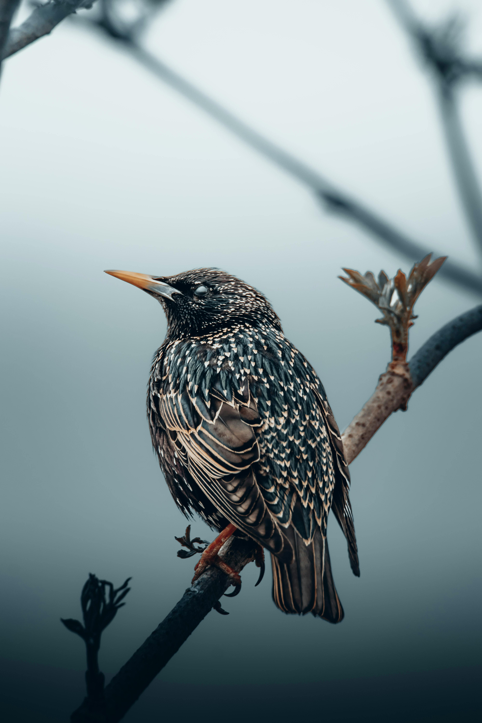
> Does the camera see point (101,611) from a shorter distance than point (220,474)?
yes
> Does the camera see the bird from a shorter distance than point (207,329)?
yes
> Find the depth of point (210,350). Answer in cm. Roughly is fine.
It's roughly 30 centimeters from the lens.
> What distance is there between point (207,329) and the bird at (247,433) in cm? Roughly is fine.
Around 7 centimeters.
